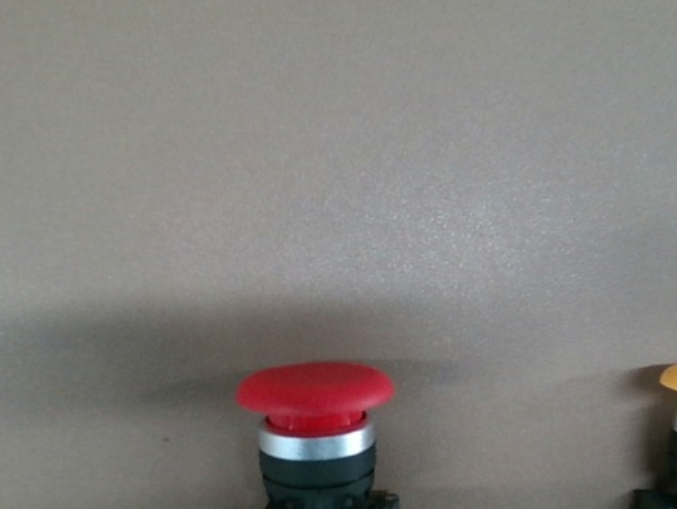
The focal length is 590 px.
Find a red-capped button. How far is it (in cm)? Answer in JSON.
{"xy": [311, 398], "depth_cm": 13.2}
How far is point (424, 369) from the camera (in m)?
0.17
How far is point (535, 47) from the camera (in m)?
0.16
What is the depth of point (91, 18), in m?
0.16
